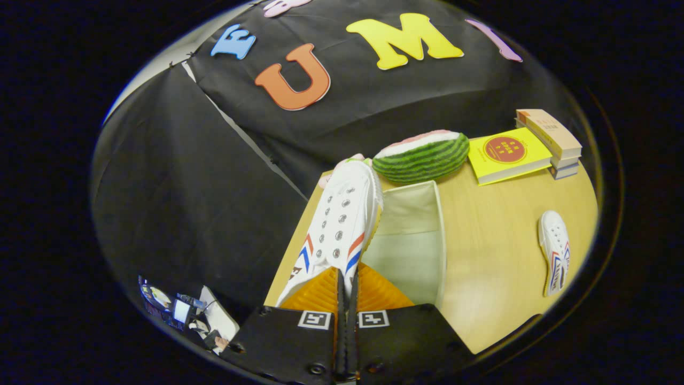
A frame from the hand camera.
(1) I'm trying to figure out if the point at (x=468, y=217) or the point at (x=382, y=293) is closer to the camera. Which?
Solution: The point at (x=382, y=293)
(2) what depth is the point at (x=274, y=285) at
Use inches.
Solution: 19 in
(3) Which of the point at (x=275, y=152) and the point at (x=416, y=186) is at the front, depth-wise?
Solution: The point at (x=416, y=186)
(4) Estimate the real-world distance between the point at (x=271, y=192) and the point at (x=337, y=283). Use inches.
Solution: 36 in
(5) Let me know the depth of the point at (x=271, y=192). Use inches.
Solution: 36 in
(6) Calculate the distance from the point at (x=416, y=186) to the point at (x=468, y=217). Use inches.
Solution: 8 in
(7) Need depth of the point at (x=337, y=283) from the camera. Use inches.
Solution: 4 in
